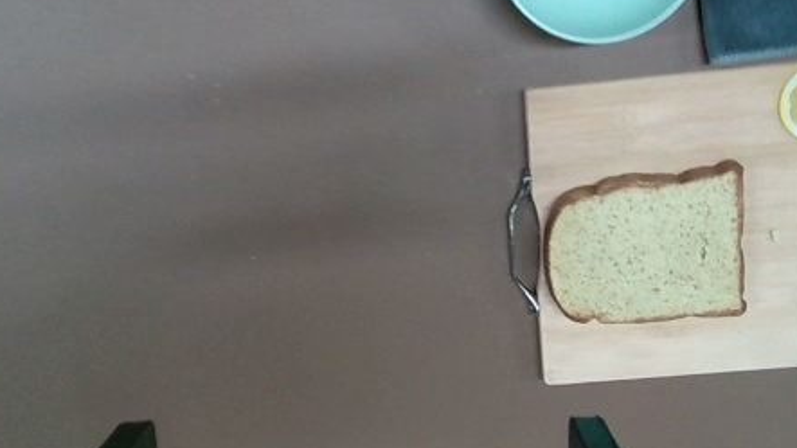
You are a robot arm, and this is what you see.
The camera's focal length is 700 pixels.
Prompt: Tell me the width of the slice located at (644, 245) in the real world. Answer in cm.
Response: About 14 cm

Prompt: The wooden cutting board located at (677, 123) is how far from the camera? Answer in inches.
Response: About 19 in

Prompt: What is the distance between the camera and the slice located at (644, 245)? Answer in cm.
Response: About 51 cm

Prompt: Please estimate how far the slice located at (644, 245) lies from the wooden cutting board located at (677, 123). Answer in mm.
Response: About 91 mm

